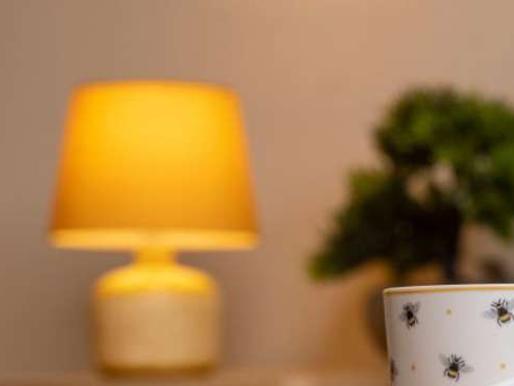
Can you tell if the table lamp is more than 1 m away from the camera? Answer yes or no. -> Yes.
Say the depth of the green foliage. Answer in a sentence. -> From where the picture was taken, the green foliage is about 2.0 m away.
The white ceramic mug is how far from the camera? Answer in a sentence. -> Looking through the camera, the white ceramic mug is about 1.1 m away.
